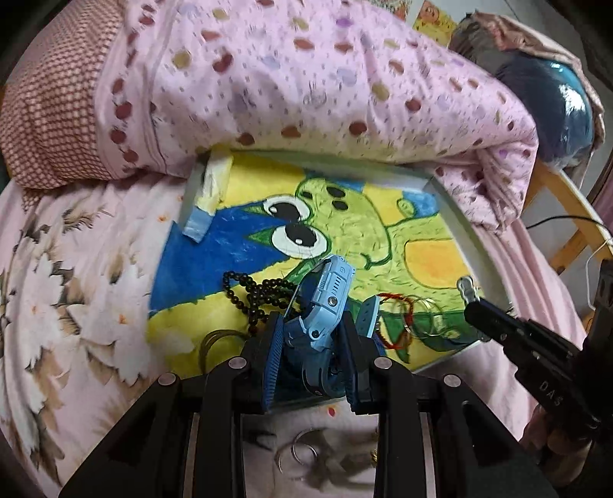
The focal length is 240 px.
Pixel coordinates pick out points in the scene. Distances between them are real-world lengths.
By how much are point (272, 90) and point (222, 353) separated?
7.77 inches

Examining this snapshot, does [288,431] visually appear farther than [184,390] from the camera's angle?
Yes

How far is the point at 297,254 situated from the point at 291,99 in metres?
0.14

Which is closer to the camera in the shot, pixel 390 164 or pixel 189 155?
pixel 189 155

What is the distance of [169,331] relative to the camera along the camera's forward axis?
0.358 feet

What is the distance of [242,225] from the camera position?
0.22 metres

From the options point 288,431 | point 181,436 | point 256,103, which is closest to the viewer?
point 181,436

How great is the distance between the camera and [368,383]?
68 millimetres

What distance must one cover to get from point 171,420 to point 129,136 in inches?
8.48

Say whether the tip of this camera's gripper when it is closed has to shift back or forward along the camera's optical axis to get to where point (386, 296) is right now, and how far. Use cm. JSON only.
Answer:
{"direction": "forward", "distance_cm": 8.0}

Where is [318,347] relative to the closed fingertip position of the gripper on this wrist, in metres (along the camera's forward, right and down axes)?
(-0.032, 0.005, 0.005)

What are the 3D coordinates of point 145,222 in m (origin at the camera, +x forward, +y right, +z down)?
(0.189, -0.159, -0.035)

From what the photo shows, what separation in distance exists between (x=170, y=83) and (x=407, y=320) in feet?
0.94

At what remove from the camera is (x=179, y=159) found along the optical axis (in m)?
0.20

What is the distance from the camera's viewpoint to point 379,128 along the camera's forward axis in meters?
0.20

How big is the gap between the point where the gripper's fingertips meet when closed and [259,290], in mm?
54

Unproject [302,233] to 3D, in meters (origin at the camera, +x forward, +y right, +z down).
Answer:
(0.232, -0.005, -0.024)

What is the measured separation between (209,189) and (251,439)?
0.22m

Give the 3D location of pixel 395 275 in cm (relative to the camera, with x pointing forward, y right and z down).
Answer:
(22.9, 9.0, 1.8)

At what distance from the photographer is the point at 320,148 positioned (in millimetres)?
220

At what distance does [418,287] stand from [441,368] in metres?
0.09

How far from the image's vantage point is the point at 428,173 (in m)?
0.33

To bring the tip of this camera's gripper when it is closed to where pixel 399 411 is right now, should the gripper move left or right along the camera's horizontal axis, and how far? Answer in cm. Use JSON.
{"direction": "right", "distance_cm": 2.5}

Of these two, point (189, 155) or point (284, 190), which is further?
point (284, 190)

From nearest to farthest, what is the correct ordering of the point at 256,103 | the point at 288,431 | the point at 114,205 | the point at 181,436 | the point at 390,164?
the point at 181,436 → the point at 288,431 → the point at 256,103 → the point at 114,205 → the point at 390,164

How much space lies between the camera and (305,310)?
0.10 m

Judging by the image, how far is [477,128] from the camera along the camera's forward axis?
206mm
